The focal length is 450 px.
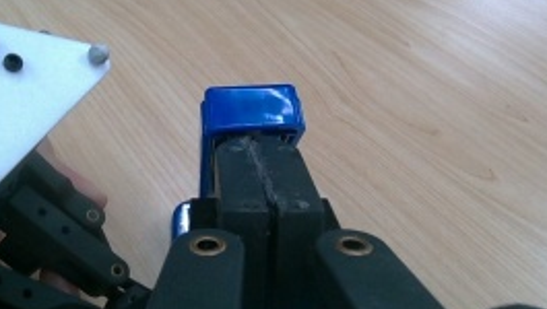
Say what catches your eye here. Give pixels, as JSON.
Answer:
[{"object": "raised blue cover", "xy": [250, 112]}]

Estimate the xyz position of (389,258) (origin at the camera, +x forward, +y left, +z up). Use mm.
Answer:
(71, -17, -16)

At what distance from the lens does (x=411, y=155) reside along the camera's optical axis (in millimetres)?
285

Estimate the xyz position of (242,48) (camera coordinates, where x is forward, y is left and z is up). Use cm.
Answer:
(33.6, 2.4, 8.0)

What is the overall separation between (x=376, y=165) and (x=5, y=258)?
20.4 centimetres

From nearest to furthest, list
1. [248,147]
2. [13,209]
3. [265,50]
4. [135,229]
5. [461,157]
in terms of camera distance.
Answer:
[248,147], [13,209], [135,229], [461,157], [265,50]

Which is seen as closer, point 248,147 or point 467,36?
point 248,147

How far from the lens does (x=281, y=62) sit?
330 mm

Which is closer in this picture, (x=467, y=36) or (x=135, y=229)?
(x=135, y=229)

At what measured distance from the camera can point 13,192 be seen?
13.7 centimetres

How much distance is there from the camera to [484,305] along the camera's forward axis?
225mm

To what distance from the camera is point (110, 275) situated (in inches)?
5.93

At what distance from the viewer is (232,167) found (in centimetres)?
9.2

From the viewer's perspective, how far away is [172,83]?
302mm

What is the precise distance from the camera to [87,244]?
0.489 feet

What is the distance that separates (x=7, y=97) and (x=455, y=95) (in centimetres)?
30.0

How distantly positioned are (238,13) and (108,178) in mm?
190

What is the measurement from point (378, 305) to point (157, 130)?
0.23 meters
